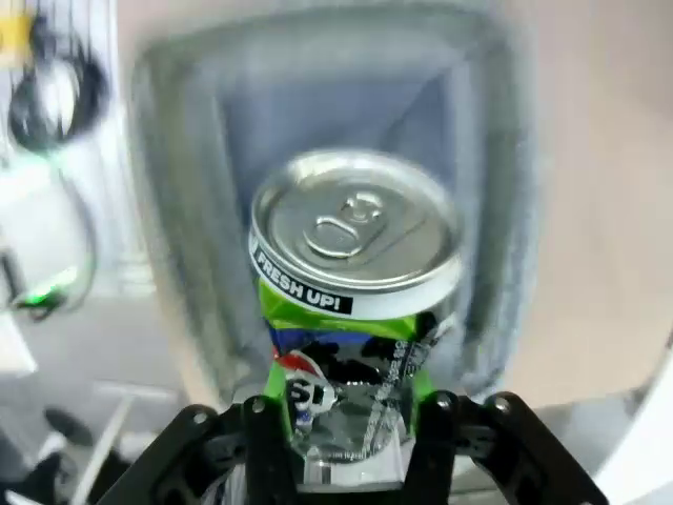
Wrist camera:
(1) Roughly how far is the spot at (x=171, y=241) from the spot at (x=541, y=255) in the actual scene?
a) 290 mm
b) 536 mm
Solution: a)
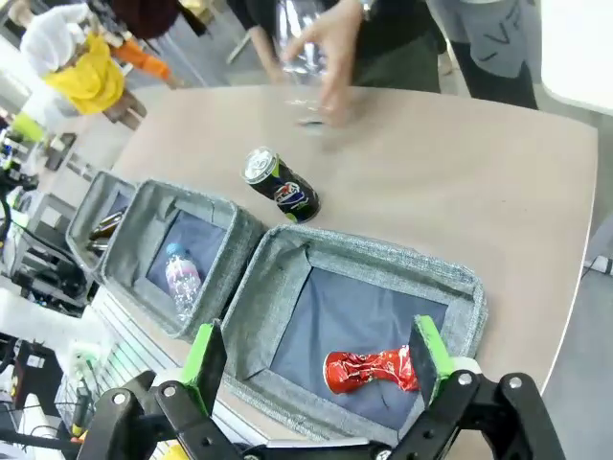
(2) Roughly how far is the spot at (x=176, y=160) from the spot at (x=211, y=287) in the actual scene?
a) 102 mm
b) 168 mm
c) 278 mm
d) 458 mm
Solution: d)
